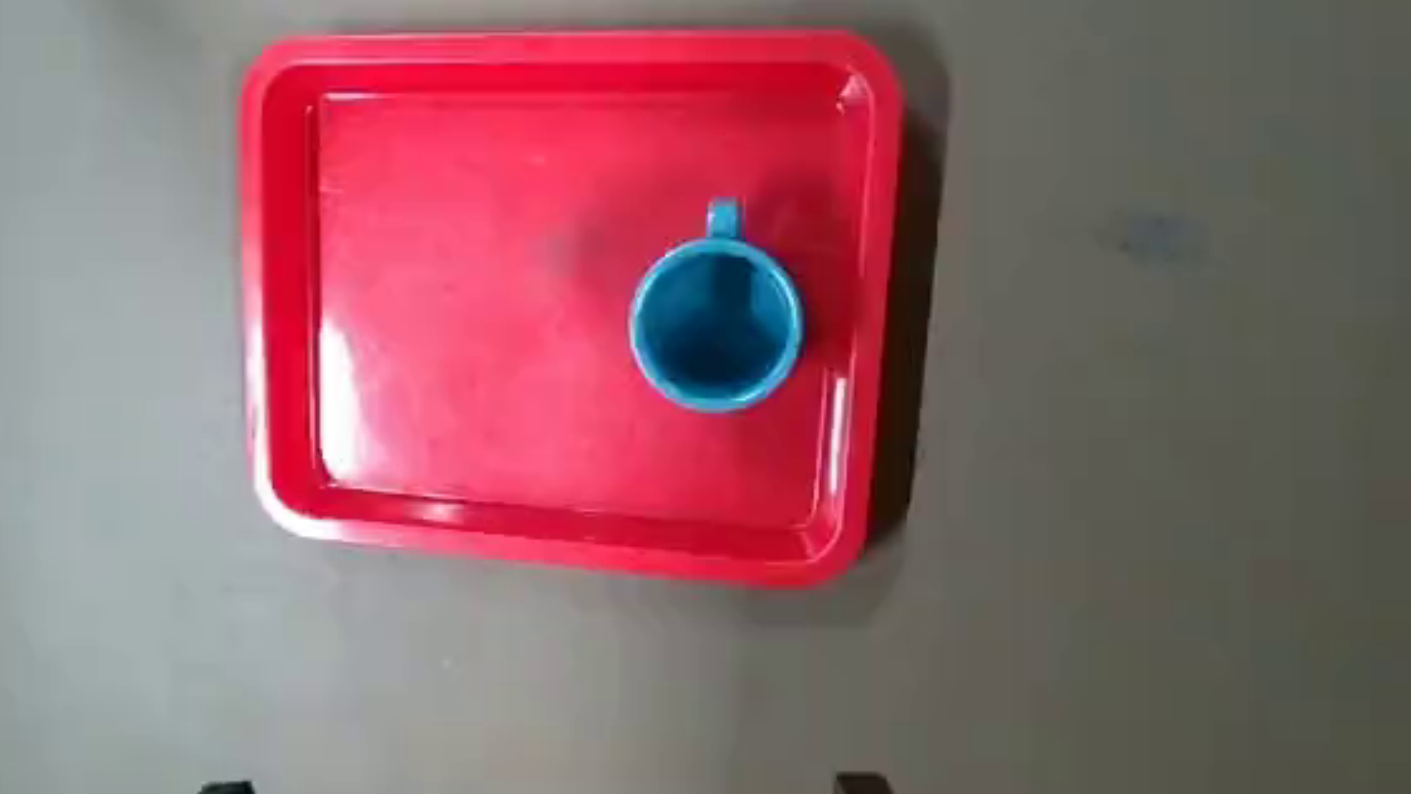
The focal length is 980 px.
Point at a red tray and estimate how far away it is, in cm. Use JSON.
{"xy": [429, 412], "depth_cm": 54.3}
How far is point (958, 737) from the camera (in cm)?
51.2
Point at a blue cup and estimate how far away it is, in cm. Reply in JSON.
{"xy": [714, 323], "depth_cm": 49.5}
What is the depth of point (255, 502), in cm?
57.7
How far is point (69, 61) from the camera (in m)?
0.552
